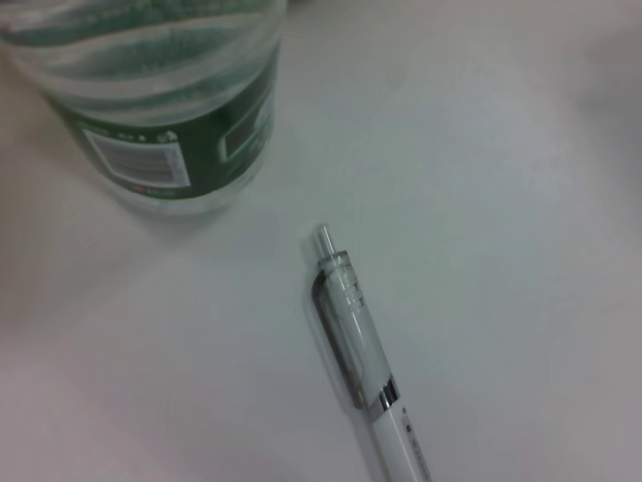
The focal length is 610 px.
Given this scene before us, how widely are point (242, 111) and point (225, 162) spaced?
0.023 meters

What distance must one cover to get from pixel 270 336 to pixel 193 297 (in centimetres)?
2.8

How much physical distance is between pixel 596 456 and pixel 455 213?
0.092 m

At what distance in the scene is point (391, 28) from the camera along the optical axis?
0.748 ft

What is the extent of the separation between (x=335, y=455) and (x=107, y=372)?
7.6cm

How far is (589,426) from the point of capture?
204mm

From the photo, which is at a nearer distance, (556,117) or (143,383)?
(143,383)

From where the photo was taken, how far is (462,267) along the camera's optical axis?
8.31 inches

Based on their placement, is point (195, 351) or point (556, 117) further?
point (556, 117)

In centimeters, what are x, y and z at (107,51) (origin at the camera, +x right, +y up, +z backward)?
(-3.6, 3.4, -10.8)

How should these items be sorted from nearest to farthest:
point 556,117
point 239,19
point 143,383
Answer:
point 239,19
point 143,383
point 556,117

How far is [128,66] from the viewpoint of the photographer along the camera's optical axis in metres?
0.112

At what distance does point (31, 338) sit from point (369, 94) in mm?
139

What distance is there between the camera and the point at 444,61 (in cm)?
22.7

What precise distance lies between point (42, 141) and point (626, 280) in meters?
0.206

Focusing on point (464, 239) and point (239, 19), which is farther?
point (464, 239)

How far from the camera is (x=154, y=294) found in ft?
0.649

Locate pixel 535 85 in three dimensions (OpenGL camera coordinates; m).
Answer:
(0.082, 0.059, -0.229)

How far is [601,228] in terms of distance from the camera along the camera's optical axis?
220mm

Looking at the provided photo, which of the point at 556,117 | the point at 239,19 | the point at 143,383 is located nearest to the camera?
the point at 239,19

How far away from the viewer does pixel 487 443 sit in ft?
0.653

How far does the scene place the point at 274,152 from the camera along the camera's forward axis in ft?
0.698

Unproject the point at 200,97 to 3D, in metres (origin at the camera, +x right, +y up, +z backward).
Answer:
(-0.023, 0.030, -0.124)
